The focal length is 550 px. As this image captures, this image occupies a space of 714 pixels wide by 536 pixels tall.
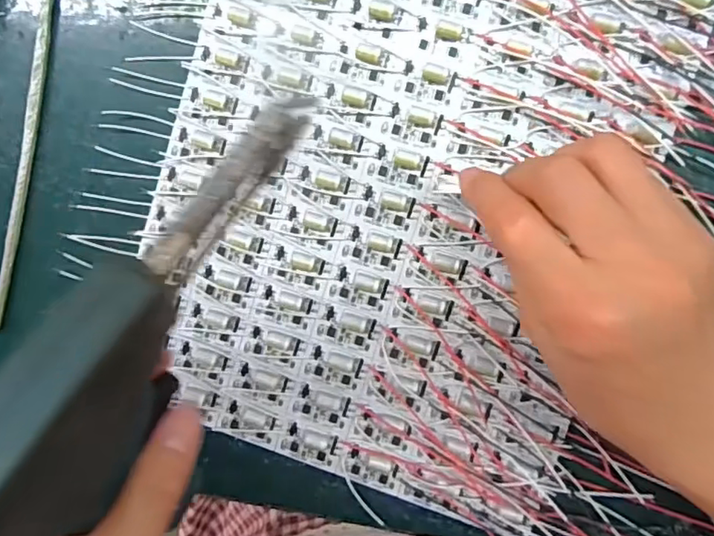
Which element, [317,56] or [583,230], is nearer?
[583,230]

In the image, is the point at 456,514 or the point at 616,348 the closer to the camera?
the point at 616,348

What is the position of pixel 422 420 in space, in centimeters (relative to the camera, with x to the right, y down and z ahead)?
(3.2, 7.8, 31.1)

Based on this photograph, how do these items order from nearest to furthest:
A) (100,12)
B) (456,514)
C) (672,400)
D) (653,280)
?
(653,280) → (672,400) → (100,12) → (456,514)

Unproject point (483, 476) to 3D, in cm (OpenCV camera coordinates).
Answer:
(6.3, 10.4, 31.2)

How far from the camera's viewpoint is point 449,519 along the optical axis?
1.057 feet

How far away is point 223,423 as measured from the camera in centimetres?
31.7

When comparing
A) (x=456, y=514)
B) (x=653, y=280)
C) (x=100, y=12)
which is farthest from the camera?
(x=456, y=514)

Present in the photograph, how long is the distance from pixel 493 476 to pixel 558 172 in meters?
0.180

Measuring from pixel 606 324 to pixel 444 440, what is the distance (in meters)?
0.146

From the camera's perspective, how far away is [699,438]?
228mm

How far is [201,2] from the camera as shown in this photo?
0.271m

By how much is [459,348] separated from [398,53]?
156 mm

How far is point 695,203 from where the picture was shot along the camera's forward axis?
0.923 feet

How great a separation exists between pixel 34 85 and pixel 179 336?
6.31 inches

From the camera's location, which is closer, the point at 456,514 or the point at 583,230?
the point at 583,230

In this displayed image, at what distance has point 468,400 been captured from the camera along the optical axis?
1.012 ft

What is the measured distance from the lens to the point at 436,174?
28.6 cm

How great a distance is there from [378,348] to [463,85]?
0.144 meters

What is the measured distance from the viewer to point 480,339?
0.985ft

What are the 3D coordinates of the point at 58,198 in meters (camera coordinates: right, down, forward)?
(-0.167, -0.039, 0.292)

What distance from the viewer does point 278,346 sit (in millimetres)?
305
